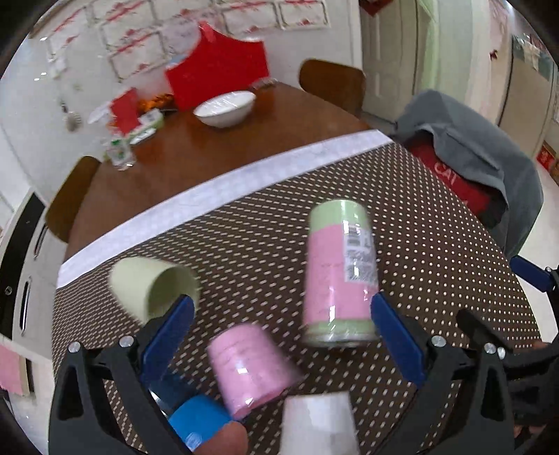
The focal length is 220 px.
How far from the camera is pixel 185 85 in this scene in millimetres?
637

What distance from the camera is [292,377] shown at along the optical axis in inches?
5.47

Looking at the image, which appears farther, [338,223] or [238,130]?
[238,130]

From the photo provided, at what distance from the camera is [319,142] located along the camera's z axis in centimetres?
38.9

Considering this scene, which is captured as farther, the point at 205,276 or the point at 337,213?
the point at 205,276

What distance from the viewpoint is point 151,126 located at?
0.645 metres

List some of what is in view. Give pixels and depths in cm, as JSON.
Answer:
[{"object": "pink cup", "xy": [253, 369], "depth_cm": 13.7}]

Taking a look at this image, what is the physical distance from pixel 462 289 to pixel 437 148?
41.8 cm

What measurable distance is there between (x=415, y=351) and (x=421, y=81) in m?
2.195

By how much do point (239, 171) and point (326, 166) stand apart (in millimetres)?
154

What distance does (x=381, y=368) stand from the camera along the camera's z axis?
0.166 metres

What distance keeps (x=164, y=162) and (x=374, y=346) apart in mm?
560

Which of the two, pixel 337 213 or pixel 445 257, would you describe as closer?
pixel 337 213

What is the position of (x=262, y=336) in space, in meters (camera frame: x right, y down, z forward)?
(-0.016, 0.086, 0.168)

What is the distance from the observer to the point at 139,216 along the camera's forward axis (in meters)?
0.351

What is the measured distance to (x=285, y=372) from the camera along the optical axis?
141 mm

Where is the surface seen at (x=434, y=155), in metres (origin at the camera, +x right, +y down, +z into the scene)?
(0.423, -0.216, 0.454)

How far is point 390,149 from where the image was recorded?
1.156ft
